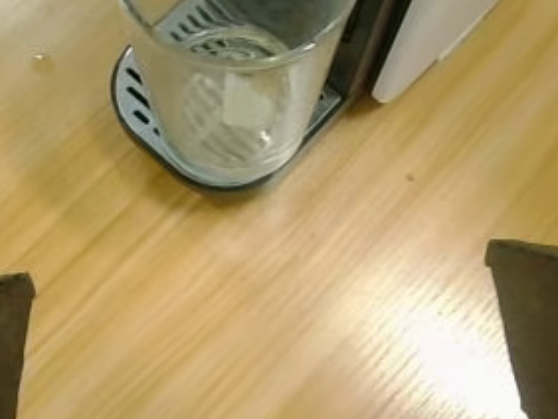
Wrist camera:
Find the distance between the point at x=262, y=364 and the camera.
About 246 mm.
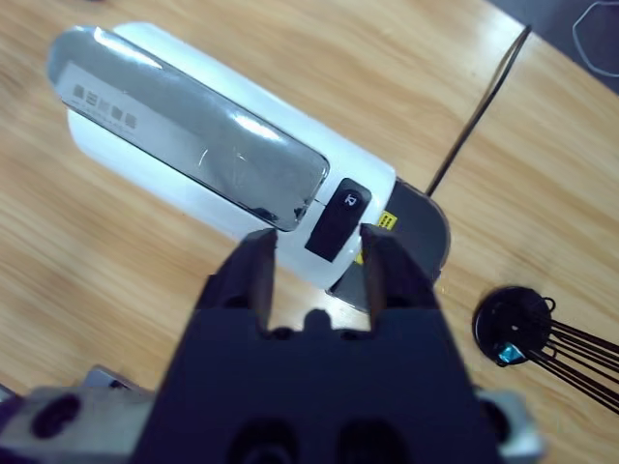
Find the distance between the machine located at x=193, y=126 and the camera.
About 161 mm.
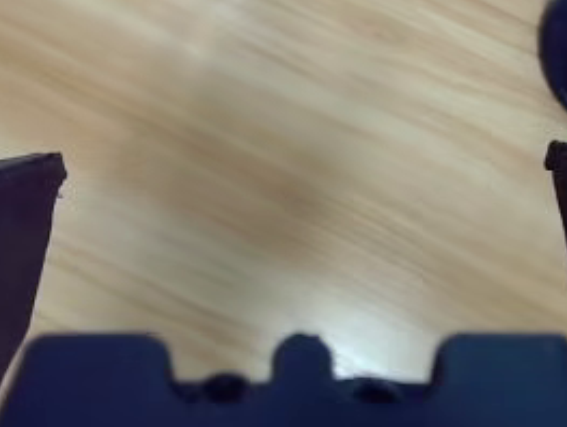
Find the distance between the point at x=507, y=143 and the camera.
About 350 mm.
